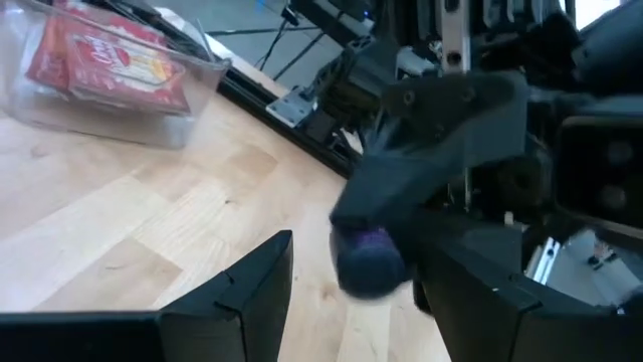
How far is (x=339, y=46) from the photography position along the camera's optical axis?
0.84 metres

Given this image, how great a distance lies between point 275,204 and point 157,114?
0.15m

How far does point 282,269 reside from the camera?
0.09m

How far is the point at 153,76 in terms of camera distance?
0.33 metres

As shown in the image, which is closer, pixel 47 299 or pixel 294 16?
pixel 47 299

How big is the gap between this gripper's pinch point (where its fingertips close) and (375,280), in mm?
20

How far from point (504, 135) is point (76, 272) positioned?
249 mm

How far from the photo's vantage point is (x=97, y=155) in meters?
0.28

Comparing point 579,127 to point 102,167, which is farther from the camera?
point 102,167

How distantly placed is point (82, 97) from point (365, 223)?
29.4 centimetres

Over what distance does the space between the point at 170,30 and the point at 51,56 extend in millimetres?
253

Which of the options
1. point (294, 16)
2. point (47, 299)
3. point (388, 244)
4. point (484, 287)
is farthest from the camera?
point (294, 16)

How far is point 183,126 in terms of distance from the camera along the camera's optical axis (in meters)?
0.34

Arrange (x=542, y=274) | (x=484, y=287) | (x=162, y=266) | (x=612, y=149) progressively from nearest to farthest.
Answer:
1. (x=484, y=287)
2. (x=612, y=149)
3. (x=162, y=266)
4. (x=542, y=274)

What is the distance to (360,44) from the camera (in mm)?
434

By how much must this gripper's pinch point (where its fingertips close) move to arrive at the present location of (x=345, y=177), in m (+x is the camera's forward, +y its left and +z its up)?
(0.379, -0.021, 0.030)

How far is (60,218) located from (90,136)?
3.90 inches

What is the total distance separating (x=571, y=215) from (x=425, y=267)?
0.293ft

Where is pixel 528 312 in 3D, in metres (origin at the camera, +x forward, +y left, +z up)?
(0.058, -0.037, -0.023)

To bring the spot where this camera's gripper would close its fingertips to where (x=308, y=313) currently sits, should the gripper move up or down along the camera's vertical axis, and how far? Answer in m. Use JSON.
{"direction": "down", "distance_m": 0.090}

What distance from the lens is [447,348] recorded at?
0.09 meters

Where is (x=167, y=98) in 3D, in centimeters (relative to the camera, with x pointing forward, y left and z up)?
(32.0, 15.5, 8.6)

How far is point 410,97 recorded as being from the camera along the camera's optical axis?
0.14 meters

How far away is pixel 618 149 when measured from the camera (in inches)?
4.93

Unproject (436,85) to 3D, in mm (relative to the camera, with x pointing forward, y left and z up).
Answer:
(131, -45, 40)

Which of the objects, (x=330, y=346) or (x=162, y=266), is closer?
(x=162, y=266)

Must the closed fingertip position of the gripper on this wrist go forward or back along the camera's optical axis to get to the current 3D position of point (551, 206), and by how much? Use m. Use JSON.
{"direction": "forward", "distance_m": 0.032}
